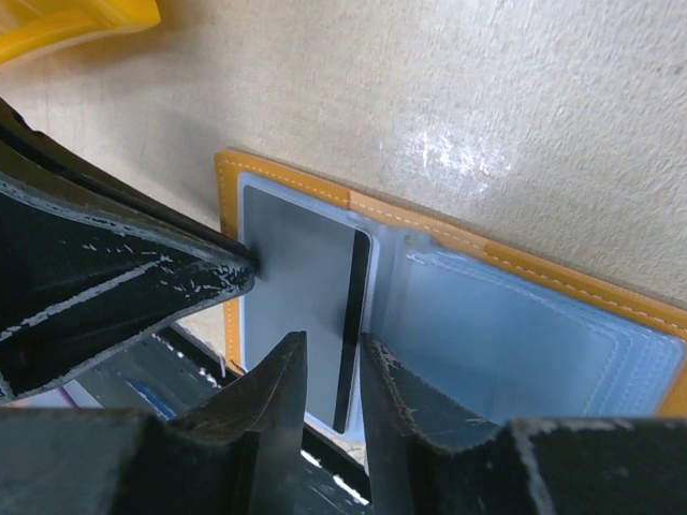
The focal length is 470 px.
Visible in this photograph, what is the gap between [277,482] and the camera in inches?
2.98

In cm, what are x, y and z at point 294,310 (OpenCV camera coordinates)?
(-1.8, 1.9, 16.9)

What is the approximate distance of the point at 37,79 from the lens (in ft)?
0.777

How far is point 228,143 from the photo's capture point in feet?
0.552

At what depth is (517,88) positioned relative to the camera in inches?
4.11

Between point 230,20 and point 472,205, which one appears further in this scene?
point 230,20

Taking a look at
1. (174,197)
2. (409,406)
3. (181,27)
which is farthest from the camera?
(174,197)

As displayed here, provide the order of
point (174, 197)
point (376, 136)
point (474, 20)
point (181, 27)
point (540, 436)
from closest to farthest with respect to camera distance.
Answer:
1. point (540, 436)
2. point (474, 20)
3. point (376, 136)
4. point (181, 27)
5. point (174, 197)

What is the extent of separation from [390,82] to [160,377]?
0.233 meters

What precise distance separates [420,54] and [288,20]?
0.043 meters

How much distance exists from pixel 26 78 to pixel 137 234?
181 millimetres

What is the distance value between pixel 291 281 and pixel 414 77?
8.0 cm

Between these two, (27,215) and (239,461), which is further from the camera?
(27,215)

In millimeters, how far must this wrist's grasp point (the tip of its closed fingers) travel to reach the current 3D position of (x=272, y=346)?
46

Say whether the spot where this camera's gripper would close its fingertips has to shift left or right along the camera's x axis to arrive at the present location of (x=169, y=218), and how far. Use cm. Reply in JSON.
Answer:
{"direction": "left", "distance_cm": 5.0}

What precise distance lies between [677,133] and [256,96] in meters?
0.115

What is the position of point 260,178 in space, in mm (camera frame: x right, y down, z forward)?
(-29, -27, 162)

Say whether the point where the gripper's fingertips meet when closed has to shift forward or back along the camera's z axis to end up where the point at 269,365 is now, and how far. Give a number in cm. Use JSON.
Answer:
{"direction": "back", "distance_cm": 4.1}

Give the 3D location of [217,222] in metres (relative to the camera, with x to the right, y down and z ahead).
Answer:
(-0.052, -0.014, 0.191)

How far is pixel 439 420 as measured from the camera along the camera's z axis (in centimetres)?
7.7

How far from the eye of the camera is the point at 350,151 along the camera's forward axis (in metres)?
0.138

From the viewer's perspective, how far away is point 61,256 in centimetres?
12.5

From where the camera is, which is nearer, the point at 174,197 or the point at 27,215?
the point at 27,215

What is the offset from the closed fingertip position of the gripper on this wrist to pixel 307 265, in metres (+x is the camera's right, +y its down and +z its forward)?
(-0.008, -0.026, 0.008)

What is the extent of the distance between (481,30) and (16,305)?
135 millimetres

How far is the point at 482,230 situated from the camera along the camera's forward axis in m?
0.123

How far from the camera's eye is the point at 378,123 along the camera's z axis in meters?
0.129
